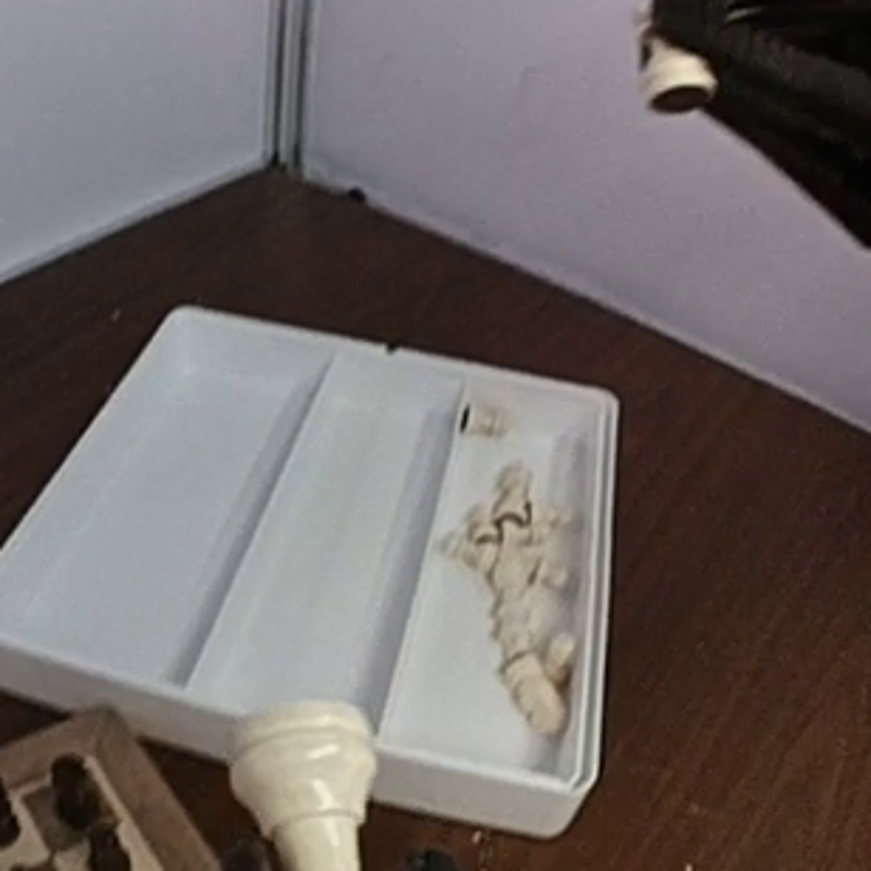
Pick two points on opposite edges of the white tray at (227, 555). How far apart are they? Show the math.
Actual span ≈ 27.4 cm
Opposite edges: (35, 504), (606, 620)
Apparent span = √((606 − 35)² + (620 − 504)²) = 583 px
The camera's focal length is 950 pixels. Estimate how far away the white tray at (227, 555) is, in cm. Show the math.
Depth = focal length × actual span ÷ apparent span = 950 × 27.4 ÷ 583 = 44.6 cm
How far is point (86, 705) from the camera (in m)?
0.38
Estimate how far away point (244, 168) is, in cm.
87.6
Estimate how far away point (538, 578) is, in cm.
46.6
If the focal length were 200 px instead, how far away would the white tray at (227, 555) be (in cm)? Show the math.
Depth = focal length × actual span ÷ apparent span = 200 × 27.4 ÷ 583 = 9.4 cm
